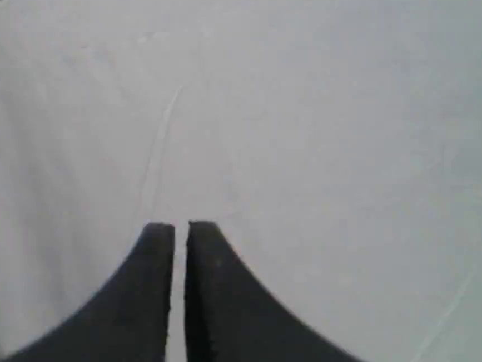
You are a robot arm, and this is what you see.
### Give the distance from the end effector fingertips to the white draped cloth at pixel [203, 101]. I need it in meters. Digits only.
0.389

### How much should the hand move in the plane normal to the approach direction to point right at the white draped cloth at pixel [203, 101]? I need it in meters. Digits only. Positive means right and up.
0.028, -0.070

